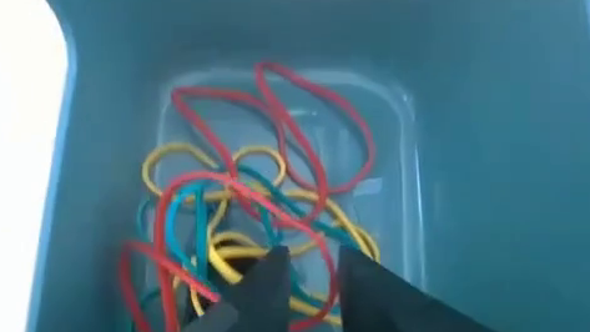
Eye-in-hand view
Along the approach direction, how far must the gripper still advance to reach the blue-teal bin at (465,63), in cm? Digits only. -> 5.2
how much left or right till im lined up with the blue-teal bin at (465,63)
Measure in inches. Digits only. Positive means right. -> 2.2
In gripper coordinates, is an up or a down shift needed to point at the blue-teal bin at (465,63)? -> up
